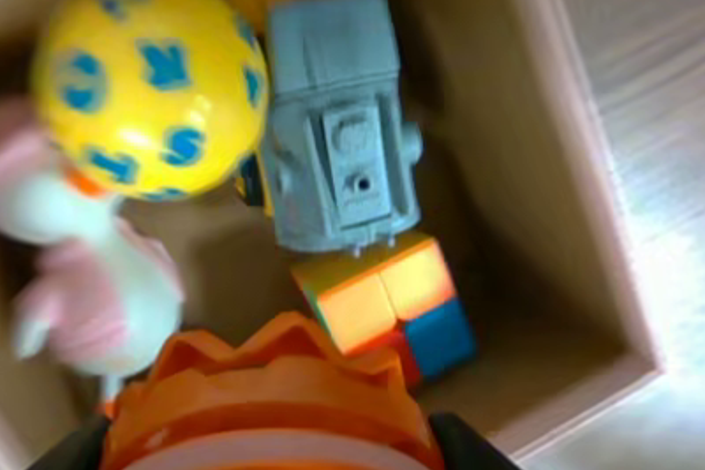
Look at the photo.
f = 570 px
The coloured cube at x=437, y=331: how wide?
2.4 centimeters or so.
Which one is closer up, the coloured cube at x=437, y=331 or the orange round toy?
That would be the orange round toy.
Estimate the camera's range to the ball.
Estimated at 14.1 centimeters.
